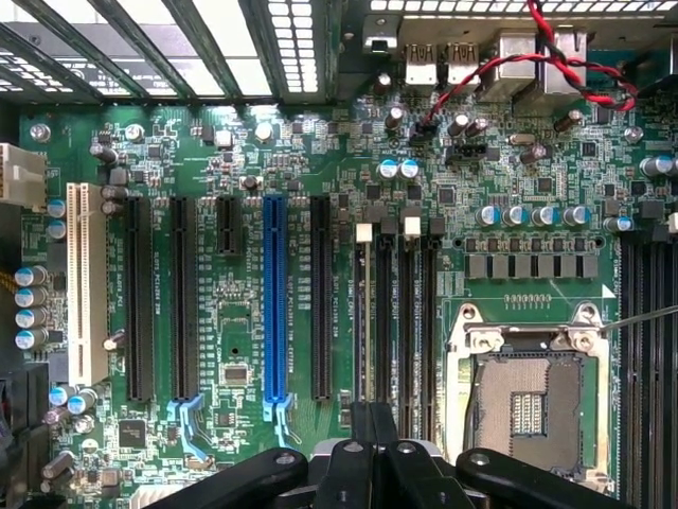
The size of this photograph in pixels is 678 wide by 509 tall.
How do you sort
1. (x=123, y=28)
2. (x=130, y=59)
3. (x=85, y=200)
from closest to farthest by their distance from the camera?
(x=123, y=28) < (x=130, y=59) < (x=85, y=200)

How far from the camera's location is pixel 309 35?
0.429 feet

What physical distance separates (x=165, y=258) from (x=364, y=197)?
9.5 cm

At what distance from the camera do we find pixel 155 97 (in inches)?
7.21

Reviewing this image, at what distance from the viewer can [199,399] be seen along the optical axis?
0.613 feet

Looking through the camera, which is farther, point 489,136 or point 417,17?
point 489,136

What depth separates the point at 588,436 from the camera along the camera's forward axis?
0.194 m

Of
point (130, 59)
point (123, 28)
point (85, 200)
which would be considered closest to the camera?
point (123, 28)

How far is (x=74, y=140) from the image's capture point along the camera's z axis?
0.187 metres

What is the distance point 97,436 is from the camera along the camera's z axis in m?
0.190

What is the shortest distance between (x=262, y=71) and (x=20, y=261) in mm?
139

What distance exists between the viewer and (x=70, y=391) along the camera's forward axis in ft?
0.603

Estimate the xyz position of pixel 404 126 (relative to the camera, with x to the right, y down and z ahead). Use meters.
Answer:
(0.030, -0.061, 0.191)

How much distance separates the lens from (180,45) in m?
0.140

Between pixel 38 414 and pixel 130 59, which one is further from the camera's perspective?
pixel 38 414

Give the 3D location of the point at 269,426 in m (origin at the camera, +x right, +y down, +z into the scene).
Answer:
(-0.032, 0.077, 0.191)

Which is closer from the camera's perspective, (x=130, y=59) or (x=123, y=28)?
(x=123, y=28)

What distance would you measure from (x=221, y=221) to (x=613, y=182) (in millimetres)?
181

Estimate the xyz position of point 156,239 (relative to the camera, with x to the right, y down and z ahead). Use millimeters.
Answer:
(-83, -9, 189)

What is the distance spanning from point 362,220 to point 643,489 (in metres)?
0.183

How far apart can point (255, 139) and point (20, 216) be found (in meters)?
0.112

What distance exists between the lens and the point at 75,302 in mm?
174
